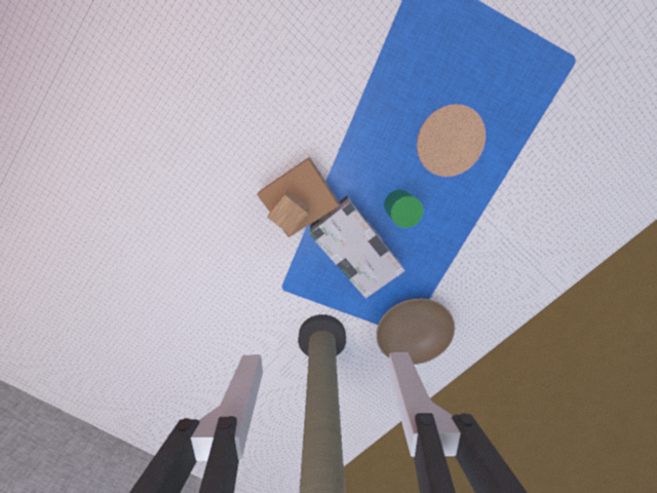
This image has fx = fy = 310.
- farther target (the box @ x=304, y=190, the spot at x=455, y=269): The spot at x=455, y=269
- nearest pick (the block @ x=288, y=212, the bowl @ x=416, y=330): The block
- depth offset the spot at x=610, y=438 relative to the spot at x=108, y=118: 140.6 cm
